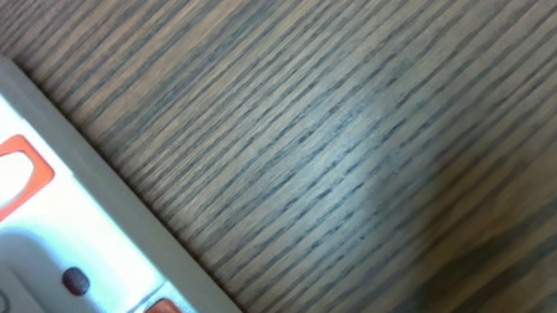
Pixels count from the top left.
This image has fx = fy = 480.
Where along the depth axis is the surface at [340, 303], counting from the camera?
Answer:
Somewhere near 12.0 cm.
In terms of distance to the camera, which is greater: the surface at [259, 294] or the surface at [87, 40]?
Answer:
Looks like the surface at [87, 40].
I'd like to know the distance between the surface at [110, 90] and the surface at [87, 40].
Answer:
My estimate is 1.7 cm.
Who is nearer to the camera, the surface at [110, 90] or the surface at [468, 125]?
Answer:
The surface at [468, 125] is in front.
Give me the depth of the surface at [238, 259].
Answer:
Approximately 13.0 cm.
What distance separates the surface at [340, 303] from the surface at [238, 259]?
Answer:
approx 3.0 cm
